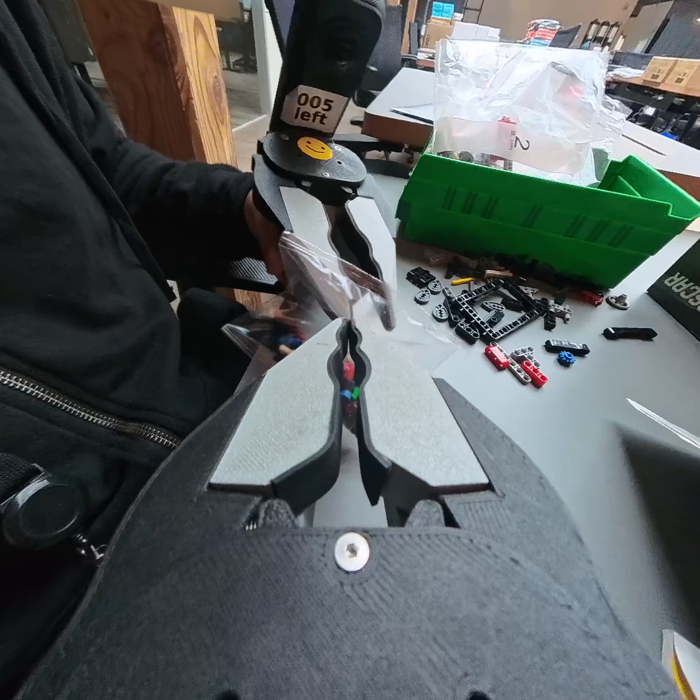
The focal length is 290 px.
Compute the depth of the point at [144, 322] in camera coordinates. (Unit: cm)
approximately 21.4cm
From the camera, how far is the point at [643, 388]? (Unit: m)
approximately 0.259m
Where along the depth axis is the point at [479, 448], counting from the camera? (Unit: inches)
approximately 2.9in
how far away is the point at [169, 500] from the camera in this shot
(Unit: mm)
approximately 61mm
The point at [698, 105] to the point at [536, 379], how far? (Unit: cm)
approximately 339.6cm
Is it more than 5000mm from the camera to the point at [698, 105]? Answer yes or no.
no
